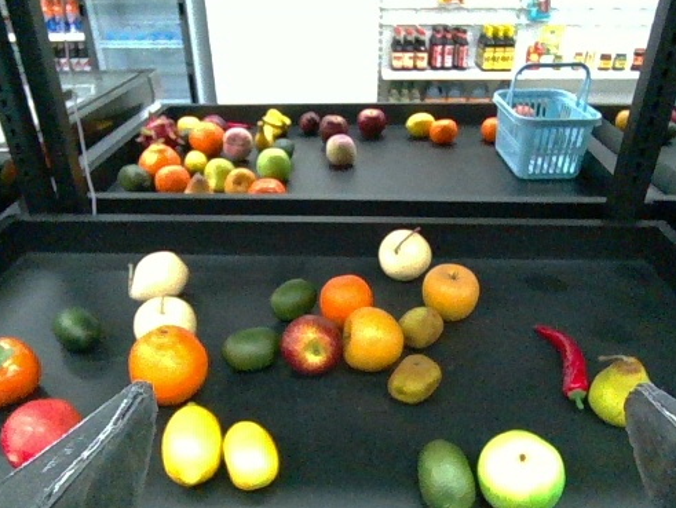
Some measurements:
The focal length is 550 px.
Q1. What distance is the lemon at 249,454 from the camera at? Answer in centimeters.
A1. Roughly 57.4 centimeters.

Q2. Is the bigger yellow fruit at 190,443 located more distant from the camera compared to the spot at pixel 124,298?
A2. No.

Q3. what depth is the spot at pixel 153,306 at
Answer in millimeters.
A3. Roughly 790 millimeters.

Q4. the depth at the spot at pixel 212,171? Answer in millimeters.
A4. Roughly 1397 millimeters.

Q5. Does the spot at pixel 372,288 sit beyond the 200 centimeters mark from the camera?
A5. No.

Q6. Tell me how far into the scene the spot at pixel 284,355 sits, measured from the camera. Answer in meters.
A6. Roughly 0.744 meters.

